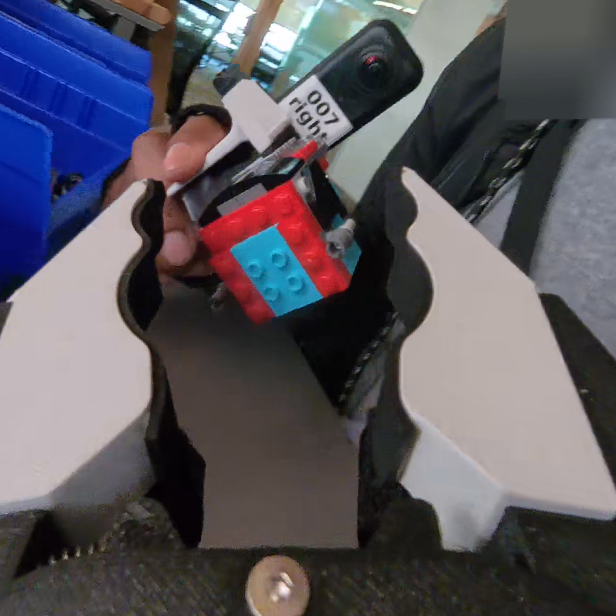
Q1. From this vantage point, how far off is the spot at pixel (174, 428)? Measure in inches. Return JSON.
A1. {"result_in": 10.1}

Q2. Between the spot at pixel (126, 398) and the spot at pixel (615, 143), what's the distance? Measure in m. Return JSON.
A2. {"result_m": 0.263}

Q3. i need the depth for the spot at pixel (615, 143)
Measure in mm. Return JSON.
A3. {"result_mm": 252}

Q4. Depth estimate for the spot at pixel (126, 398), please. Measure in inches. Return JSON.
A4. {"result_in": 2.9}

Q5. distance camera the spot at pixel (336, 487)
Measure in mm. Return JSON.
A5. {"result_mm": 292}

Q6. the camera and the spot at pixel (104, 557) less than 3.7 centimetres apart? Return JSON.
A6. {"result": false}

